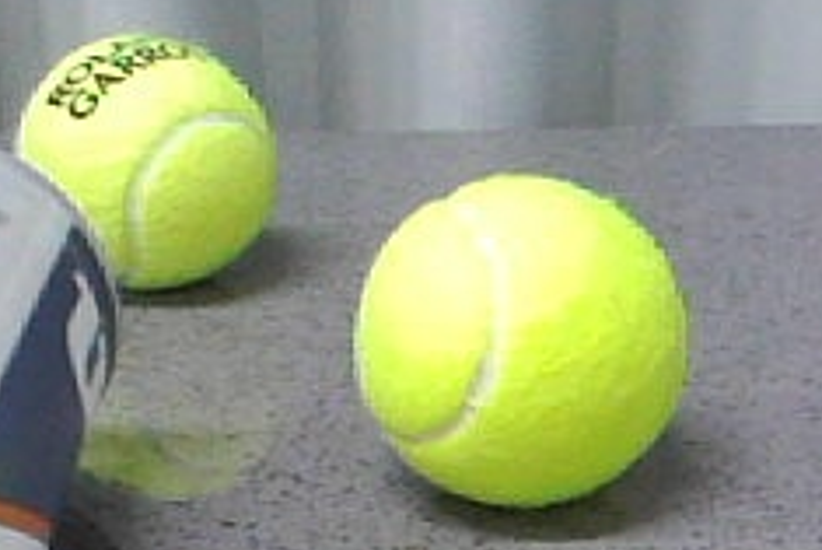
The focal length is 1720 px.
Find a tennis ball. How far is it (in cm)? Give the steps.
Pixel: (522, 324)
Endpoints: (519, 176), (519, 506)
Size in pixels = 506 - 176 = 330 px
Physical size ≈ 6.4 cm
Distance from the camera = focal length * physical size / size in pixels = 1720 * 6.4 / 330 = 33.4 cm
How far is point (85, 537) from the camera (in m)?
0.339
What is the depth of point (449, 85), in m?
0.637
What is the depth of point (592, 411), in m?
0.325
